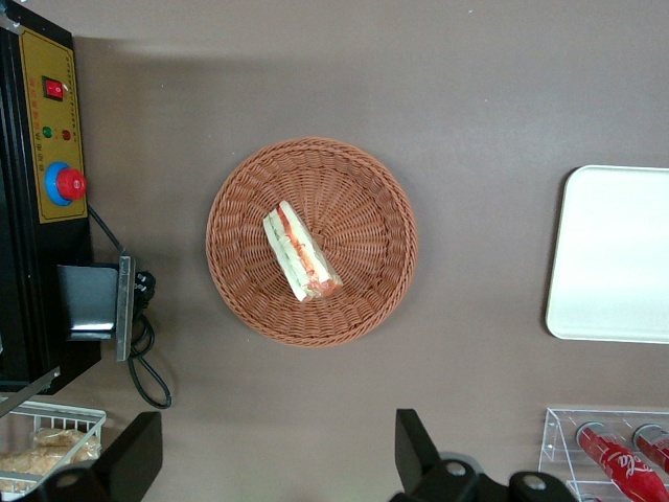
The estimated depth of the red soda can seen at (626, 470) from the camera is 22.1 in.
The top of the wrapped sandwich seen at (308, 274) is 4.7 in above the table.
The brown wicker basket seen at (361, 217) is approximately 11.6 in in width.
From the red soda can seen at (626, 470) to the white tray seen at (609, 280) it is 10.4 in.
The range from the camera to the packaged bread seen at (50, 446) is 25.1 in.
